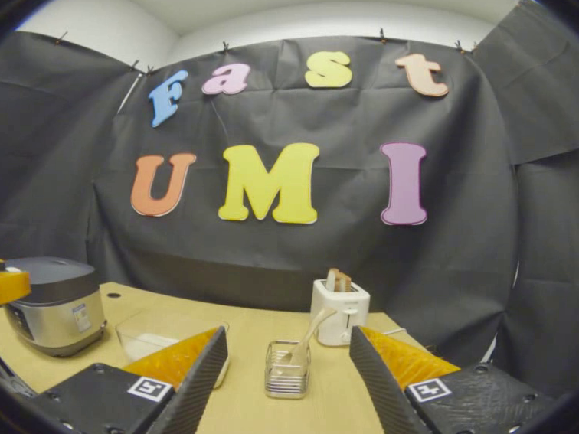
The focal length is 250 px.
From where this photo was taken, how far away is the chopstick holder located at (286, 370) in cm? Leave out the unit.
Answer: 32.6
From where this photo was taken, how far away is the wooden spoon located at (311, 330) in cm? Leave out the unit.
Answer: 40.9
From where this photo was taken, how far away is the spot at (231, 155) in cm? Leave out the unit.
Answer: 93.7
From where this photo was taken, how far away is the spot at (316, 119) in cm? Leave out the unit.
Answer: 89.4
